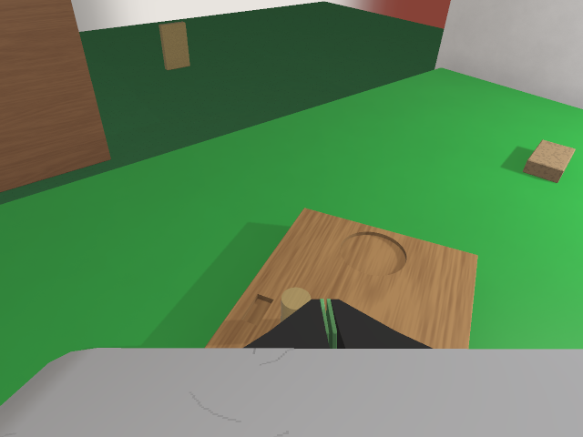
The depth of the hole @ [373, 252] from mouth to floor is 0.3 cm.
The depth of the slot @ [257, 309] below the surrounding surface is 0.4 cm.
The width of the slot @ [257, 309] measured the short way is 1.1 cm.
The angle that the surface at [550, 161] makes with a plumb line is 89°.
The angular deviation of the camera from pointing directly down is 53°.
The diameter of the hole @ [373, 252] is 4.7 cm.
